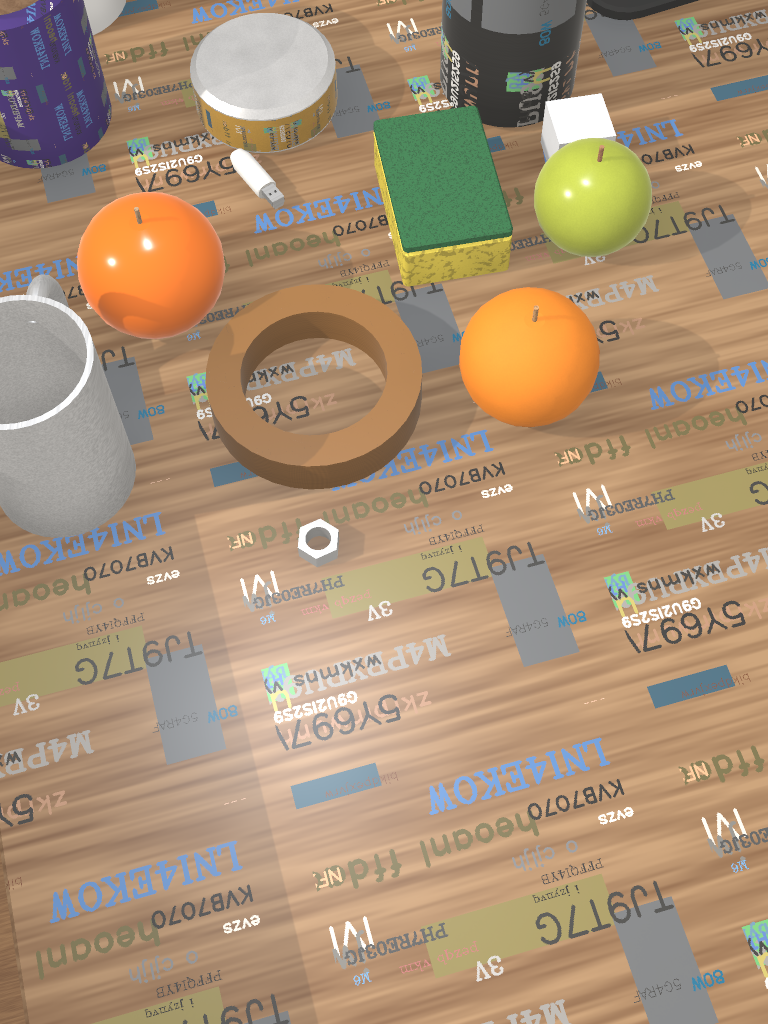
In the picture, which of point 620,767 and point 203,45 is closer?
point 620,767

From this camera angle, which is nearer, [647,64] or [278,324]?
[278,324]

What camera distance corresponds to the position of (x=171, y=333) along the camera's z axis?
2.300ft

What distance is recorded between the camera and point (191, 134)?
79.6 cm

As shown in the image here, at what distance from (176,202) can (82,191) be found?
0.115 meters

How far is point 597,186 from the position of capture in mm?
701

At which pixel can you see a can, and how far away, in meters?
[264,82], 0.767 meters

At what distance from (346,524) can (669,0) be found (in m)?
0.410

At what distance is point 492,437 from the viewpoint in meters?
0.696

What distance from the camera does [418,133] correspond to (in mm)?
746

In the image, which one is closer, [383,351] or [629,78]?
[383,351]

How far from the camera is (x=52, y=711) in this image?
2.069 ft

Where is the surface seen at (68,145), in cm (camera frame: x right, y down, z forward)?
(-18.2, -21.1, 76.9)

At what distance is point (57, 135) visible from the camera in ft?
2.492

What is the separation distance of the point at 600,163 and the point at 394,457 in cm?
19.0

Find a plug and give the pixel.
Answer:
[256, 177]

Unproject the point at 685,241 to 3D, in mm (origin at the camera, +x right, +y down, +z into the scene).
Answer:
(170, -153, 754)

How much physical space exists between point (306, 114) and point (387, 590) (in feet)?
0.962

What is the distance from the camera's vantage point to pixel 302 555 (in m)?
0.662
